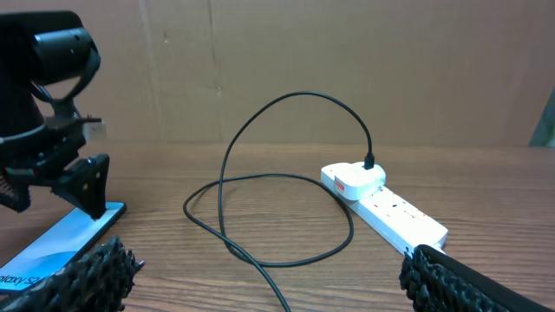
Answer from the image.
1. How far away from the fingertips is the white elongated power strip located at x=395, y=217, in centimeters?
around 30.2 cm
